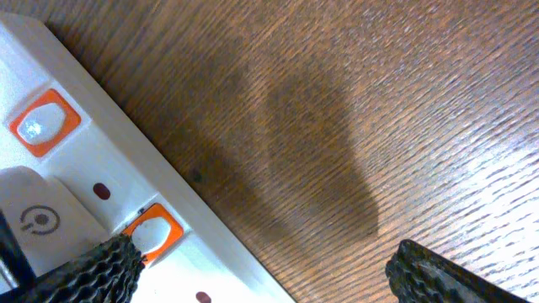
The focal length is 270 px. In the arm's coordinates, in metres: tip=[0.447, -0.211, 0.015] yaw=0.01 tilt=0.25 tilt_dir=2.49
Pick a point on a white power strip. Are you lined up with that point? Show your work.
White power strip: pixel (104, 154)
Going straight down, the gripper lands at: (277, 219)
Gap right in the picture ~ -0.058 m
Gap up in the picture ~ 0.032 m
Picture right, in the arm's axes = (cos(yaw), sin(yaw)) = (cos(0.01), sin(0.01)) = (1.000, 0.010)
Picture up, in the arm's axes = (-sin(yaw), cos(yaw)) = (-0.010, 1.000)
Move = gap right * picture right + gap up * picture up = -0.058 * (1.000, 0.010) + 0.032 * (-0.010, 1.000) = (-0.058, 0.031) m
Goal = tip + move = (0.447, -0.211) + (-0.058, 0.031) = (0.389, -0.180) m
Distance to move = sqrt((-0.058)**2 + 0.031**2) = 0.066 m
Lined up (within 0.02 m)? 0.066 >= 0.02, so no
